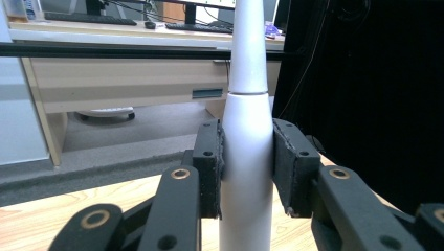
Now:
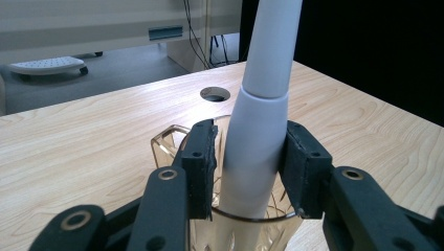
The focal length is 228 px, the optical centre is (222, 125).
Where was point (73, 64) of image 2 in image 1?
[124, 110]
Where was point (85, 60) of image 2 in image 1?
[134, 107]
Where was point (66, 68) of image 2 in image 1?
[117, 113]
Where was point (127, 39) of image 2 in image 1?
[173, 96]
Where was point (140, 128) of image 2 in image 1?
hidden
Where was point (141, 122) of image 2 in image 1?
hidden
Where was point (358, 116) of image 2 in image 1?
hidden
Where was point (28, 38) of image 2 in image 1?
[96, 92]
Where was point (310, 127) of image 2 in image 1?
hidden
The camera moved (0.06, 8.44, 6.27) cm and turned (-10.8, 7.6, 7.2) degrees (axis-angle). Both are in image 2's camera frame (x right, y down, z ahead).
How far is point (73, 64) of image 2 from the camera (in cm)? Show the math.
In image 1: (124, 110)
Lens distortion: small
Corrected for the turn = (124, 110) rotated by (10.8, -7.6, -7.2) degrees = (78, 79)
Disparity in y = 79 - 64 = 15 px
Pixels from centre = 79 - 125 = -46 px
Depth = (focal length * move down - pixels from centre * move ahead) / disparity = (228 * 8.44 - (-46) * 6.27) / 15 = (1924.32 - (-288.42)) / 15 = 2212.74 / 15 = 147.5 cm
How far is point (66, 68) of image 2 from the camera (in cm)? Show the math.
In image 1: (117, 113)
Lens distortion: small
Corrected for the turn = (117, 113) rotated by (10.8, -7.6, -7.2) degrees = (71, 83)
Disparity in y = 83 - 68 = 15 px
Pixels from centre = 83 - 125 = -42 px
Depth = (focal length * move down - pixels from centre * move ahead) / disparity = (228 * 8.44 - (-42) * 6.27) / 15 = (1924.32 - (-263.34)) / 15 = 2187.66 / 15 = 145.8 cm
